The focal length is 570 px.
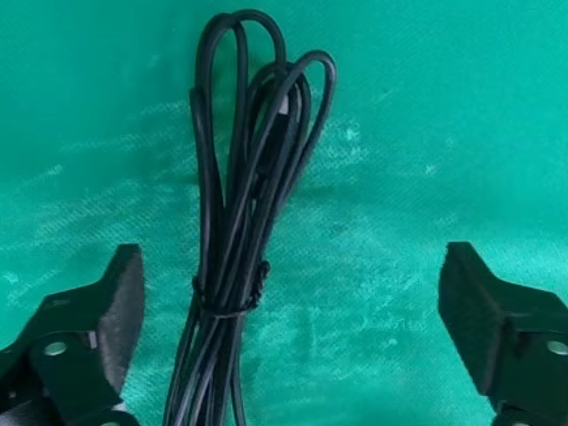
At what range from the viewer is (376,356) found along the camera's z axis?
8.04 inches

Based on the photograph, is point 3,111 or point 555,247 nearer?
point 3,111

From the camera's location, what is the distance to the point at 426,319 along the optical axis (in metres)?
0.206

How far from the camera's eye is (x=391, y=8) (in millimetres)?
183

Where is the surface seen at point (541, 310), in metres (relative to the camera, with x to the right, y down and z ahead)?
(0.055, 0.021, 0.123)

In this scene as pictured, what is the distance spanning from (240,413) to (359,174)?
91 millimetres

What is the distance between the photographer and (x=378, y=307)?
0.201 m

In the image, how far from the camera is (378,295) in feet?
0.656

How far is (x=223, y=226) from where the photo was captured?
0.173m

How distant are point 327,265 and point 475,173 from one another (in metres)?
0.060

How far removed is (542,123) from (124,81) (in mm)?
140

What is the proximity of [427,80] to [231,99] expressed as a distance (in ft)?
0.211

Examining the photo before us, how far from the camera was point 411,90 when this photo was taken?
0.620ft

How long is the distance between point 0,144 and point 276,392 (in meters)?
0.121

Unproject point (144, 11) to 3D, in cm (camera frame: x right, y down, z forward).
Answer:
(-4.1, -5.9, 16.8)

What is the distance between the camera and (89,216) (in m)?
0.175

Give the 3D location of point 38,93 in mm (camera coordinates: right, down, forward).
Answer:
(-72, -35, 165)

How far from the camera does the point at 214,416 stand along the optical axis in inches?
7.27
